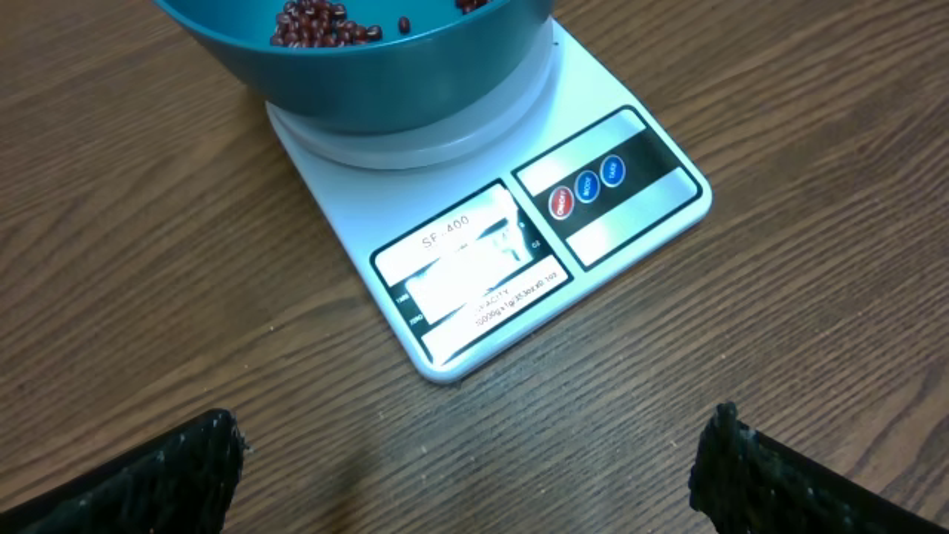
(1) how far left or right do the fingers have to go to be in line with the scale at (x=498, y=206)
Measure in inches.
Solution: Estimate: 0.4 in right.
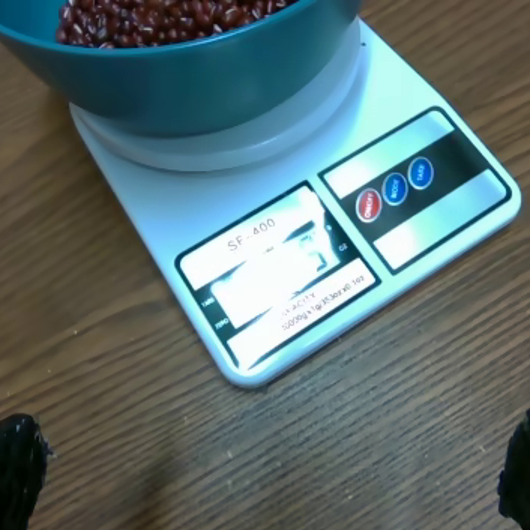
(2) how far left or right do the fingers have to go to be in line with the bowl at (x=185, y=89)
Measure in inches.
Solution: Estimate: 1.2 in left.
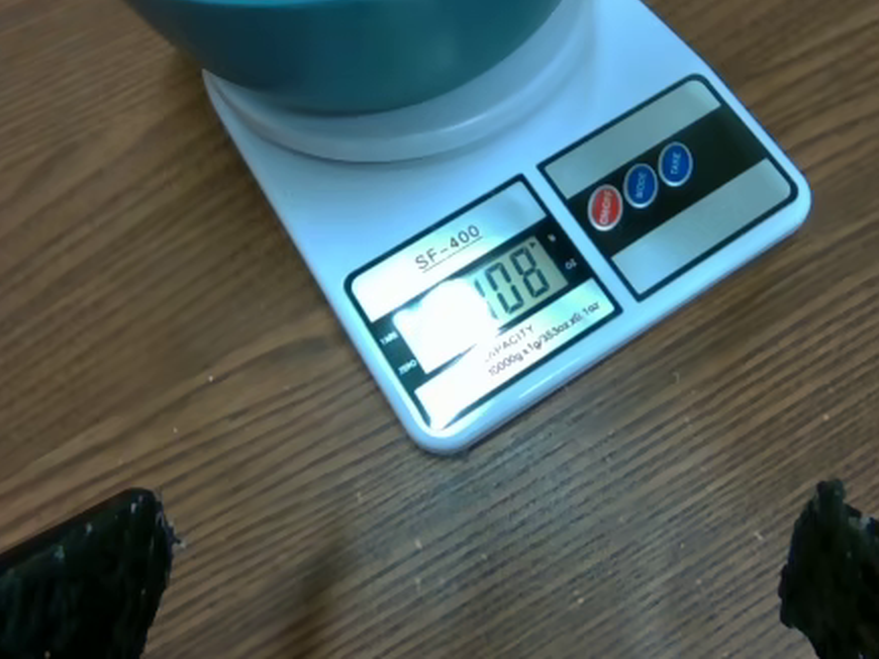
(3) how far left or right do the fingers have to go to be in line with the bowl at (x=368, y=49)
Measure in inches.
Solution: Estimate: 1.1 in left.
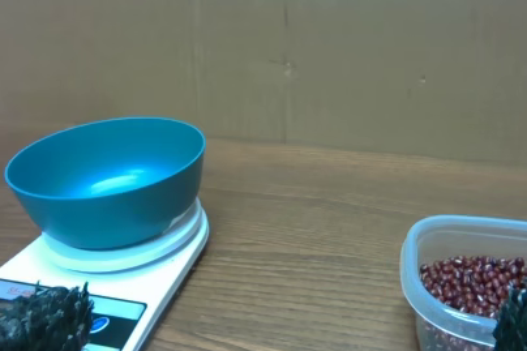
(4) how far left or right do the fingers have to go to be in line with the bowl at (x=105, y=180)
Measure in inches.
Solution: Estimate: 8.0 in left.
